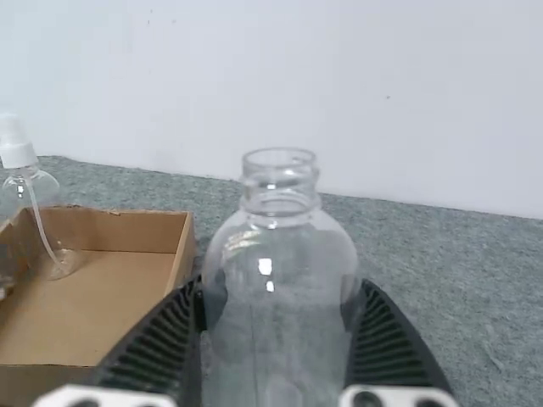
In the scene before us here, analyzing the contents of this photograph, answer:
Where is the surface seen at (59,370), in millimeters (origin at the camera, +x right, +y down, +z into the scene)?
(-133, 101, 232)

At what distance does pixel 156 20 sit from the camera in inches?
16.33

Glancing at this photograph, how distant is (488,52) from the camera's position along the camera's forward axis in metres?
0.393

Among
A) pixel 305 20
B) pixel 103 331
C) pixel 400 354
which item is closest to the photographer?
pixel 400 354

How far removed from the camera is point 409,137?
1.484ft

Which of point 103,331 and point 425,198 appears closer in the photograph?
point 103,331

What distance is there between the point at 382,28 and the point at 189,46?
0.207 m

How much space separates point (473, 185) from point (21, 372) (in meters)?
0.482

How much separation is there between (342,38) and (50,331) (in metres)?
0.382

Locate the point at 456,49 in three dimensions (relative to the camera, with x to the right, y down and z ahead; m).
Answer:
(0.182, -0.159, 0.396)

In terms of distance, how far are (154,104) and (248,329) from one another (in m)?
0.417

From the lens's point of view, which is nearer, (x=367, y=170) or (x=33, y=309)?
(x=33, y=309)

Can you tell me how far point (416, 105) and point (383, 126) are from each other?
4.1cm

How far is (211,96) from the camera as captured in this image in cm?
45.3

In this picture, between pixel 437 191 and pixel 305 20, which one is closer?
pixel 305 20

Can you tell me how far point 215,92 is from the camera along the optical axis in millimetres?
450

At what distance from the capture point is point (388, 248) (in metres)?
0.417

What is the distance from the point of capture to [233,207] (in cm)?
45.8

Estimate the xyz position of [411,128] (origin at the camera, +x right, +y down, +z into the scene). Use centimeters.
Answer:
(15.2, -8.8, 44.6)

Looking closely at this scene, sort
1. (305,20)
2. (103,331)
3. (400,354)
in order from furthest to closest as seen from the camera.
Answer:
(305,20) → (103,331) → (400,354)

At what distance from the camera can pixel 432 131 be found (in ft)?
1.460

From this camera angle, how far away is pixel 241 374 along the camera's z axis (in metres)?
0.111

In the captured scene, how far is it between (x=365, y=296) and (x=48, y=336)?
287 mm
